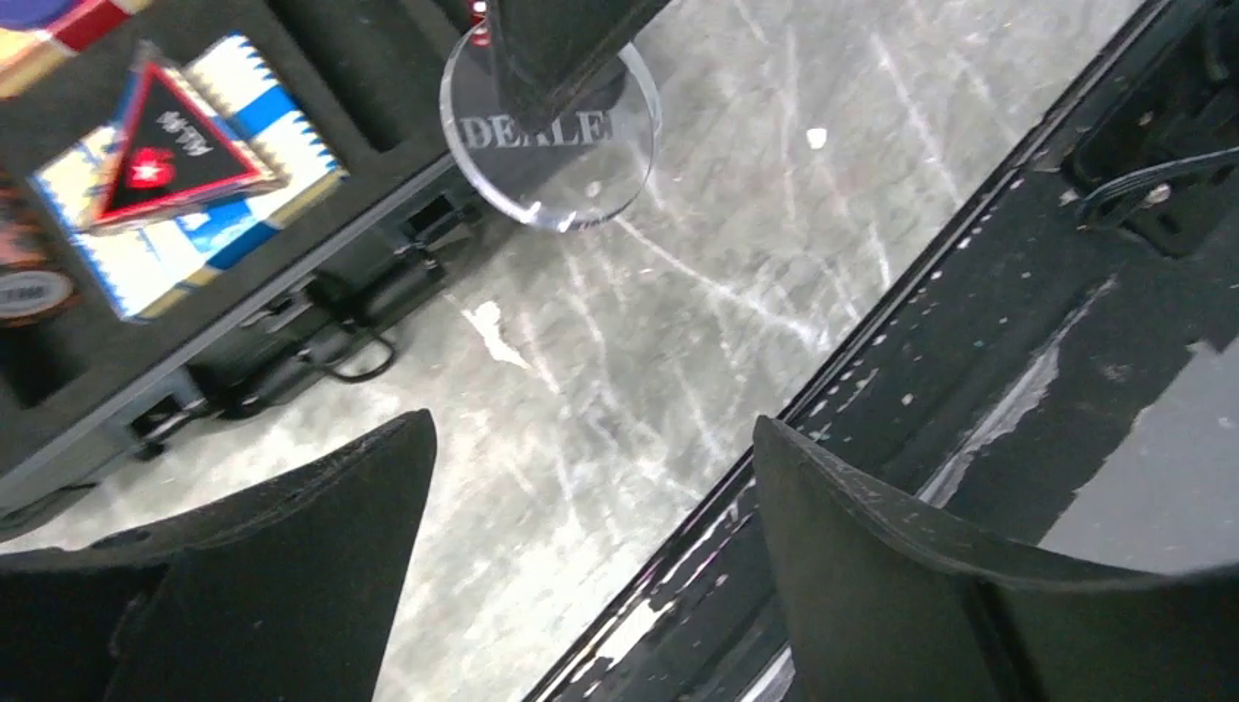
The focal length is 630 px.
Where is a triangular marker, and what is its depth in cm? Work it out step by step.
Location: (183, 164)
Opposite edges: (92, 231), (215, 112)
Size in pixels = √((215 - 92)² + (231 - 112)²) = 171 px
True size ≈ 5.8 cm
Distance = focal length × true size / size in pixels = 630 × 5.8 / 171 = 21.4 cm
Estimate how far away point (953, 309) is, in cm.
29.2
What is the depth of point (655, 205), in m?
0.294
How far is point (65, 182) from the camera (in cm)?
22.1
